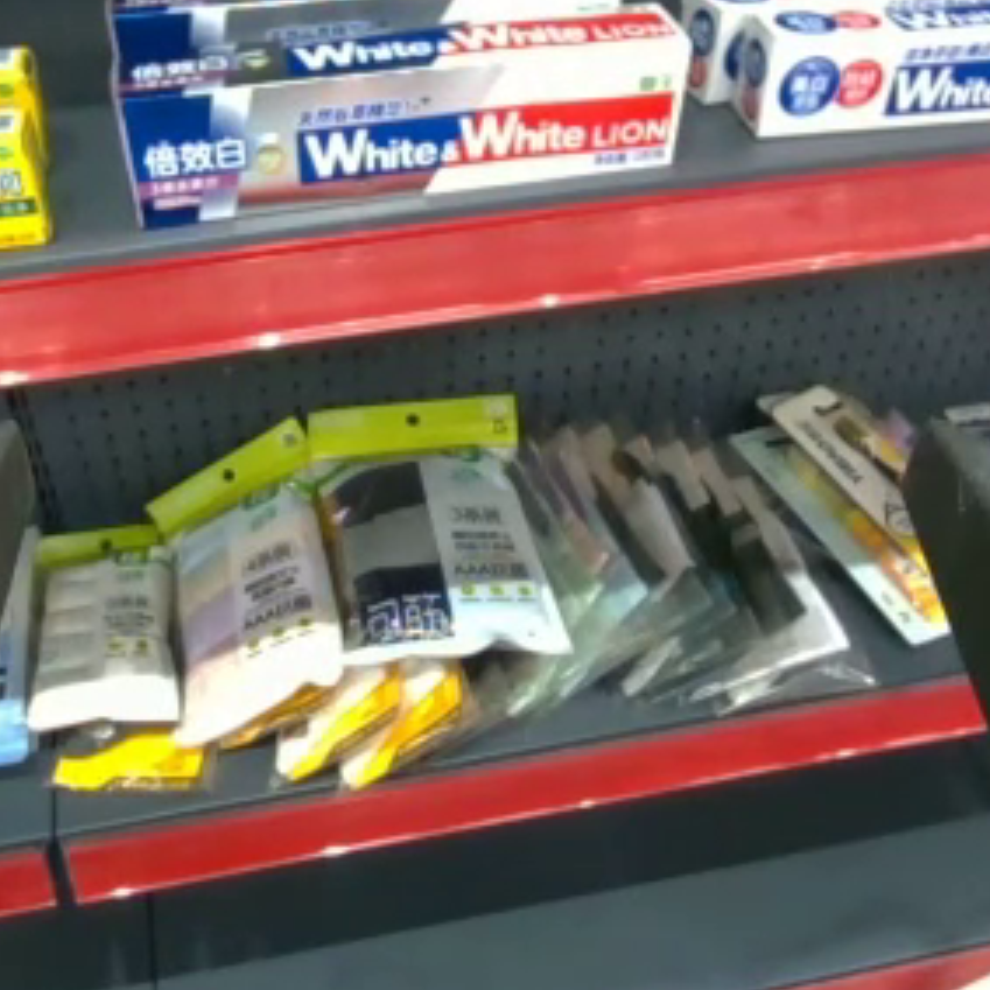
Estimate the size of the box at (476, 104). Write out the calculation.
Real span ≈ 22.6 cm
Endpoints: (126, 147), (678, 80)
Span in pixels = √((678 - 126)² + (147 - 80)²) = 556 px
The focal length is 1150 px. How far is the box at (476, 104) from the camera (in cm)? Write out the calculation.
Distance from the camera = focal length · real span / span in pixels = 1150 · 22.6 / 556 = 46.7 cm
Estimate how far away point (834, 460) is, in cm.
92.3
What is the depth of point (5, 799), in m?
0.775
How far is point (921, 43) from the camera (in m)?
0.486
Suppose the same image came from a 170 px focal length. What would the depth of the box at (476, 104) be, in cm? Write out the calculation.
Distance from the camera = focal length · real span / span in pixels = 170 · 22.6 / 556 = 6.9 cm
